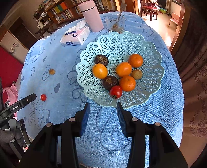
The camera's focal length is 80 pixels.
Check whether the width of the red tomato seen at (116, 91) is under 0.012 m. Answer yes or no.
no
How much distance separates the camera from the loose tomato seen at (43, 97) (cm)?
25.0 cm
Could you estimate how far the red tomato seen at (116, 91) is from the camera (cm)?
16.5 cm
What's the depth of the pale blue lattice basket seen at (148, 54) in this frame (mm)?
178 mm
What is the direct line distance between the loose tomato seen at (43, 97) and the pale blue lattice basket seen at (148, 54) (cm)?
39.0 cm
